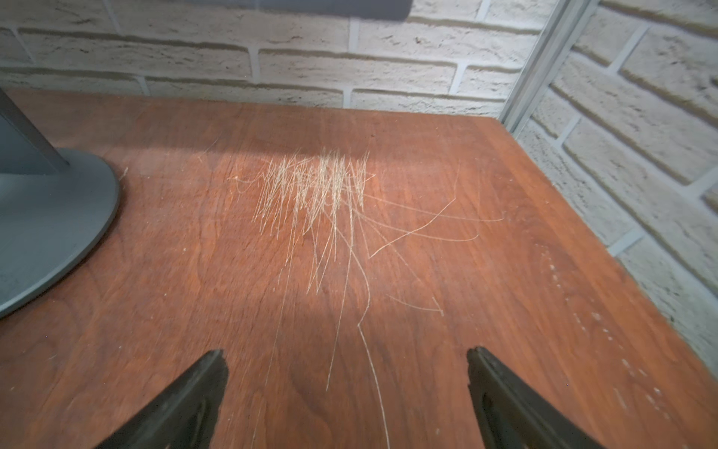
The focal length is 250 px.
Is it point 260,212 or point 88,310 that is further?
point 260,212

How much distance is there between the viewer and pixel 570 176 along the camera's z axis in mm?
347

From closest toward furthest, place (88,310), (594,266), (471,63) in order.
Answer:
(88,310) → (594,266) → (471,63)

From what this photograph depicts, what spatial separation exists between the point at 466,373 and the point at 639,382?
0.122 metres

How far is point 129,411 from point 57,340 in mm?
66

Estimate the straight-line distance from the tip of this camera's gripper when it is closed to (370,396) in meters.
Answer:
0.072

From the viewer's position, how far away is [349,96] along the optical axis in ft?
1.265

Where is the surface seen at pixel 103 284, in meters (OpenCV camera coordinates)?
(-0.172, 0.042, 0.177)

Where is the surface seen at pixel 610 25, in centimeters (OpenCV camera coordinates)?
(31.7, -21.8, 30.2)

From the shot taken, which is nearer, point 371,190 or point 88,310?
point 88,310

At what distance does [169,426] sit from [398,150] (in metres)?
0.313

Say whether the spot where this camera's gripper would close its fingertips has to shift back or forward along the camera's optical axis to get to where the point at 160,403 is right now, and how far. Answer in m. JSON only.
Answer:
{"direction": "back", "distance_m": 0.027}

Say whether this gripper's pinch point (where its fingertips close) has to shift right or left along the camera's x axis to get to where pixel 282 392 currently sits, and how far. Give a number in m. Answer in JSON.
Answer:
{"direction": "left", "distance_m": 0.038}

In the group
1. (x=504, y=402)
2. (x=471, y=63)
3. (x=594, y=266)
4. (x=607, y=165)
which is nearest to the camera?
(x=504, y=402)

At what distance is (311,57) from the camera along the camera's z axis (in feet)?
1.139

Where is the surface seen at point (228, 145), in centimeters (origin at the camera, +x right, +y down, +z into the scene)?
(-14.2, -8.4, 30.1)

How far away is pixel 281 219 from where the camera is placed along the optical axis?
231mm

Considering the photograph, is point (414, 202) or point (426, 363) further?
point (414, 202)

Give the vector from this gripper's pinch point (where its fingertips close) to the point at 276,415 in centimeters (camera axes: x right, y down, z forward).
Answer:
(-4.0, 5.0, 4.5)

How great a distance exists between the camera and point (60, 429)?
0.420 feet

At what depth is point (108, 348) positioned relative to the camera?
0.152 meters

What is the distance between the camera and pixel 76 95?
350mm

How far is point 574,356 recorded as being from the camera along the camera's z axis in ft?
0.582

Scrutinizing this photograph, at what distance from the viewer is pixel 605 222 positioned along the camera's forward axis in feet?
0.995

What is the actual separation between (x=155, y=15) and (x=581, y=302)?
1.754 feet

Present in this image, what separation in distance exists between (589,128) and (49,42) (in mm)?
706

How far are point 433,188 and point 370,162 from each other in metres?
0.079
